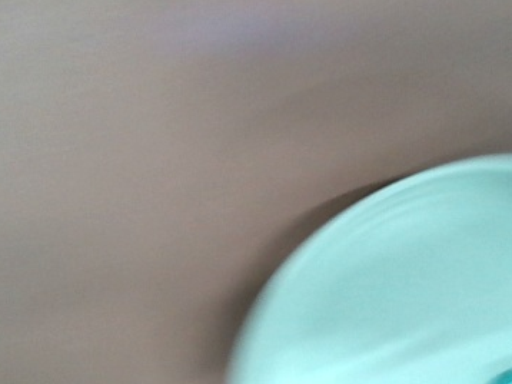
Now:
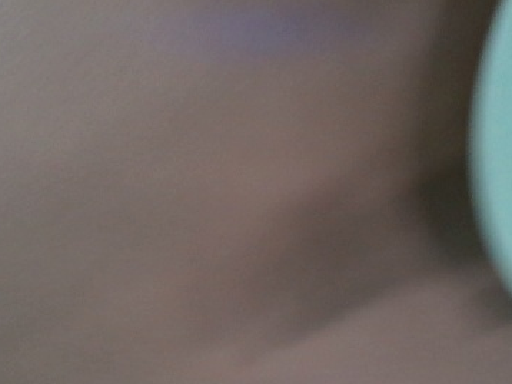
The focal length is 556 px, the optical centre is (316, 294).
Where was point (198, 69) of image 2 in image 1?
[48, 331]
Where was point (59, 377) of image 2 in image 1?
out of view
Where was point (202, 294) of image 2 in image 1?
out of view
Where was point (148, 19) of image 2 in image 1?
[12, 298]
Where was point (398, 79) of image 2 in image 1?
[201, 348]
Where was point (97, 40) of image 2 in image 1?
out of view
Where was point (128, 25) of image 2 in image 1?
out of view
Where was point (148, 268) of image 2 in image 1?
out of view
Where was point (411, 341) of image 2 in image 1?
out of view
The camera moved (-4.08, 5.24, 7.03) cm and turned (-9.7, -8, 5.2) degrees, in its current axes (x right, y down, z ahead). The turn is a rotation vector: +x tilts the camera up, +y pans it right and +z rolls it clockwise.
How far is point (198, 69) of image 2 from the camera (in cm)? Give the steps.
In image 1: (48, 331)
Lens distortion: small
With the camera's turn undone = (48, 331) rotated by (9.7, 8, -5.2) degrees = (138, 257)
Shift in y = 257 - 69 = 188 px
Pixels from centre = 257 - 294 = -37 px
Depth = (focal length × move down - pixels from centre × move ahead) / shift = (556 × 5.24 - (-37) × 7.03) / 188 = (2913.44 - (-260.11)) / 188 = 3173.55 / 188 = 16.9 cm
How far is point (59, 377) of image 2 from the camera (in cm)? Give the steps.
In image 1: out of view, so can't triangulate
Depth by eye ≈ 22.9 cm
